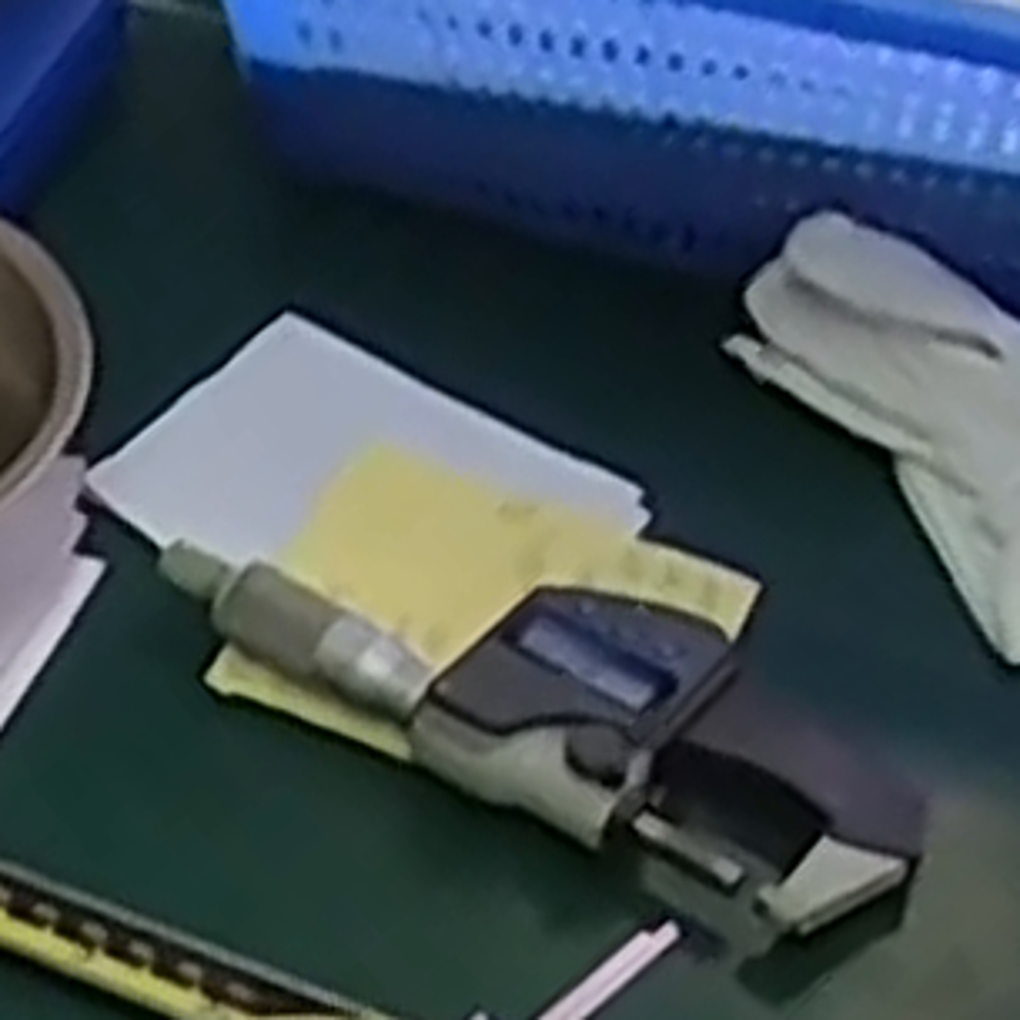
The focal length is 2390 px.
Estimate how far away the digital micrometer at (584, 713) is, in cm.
47.8
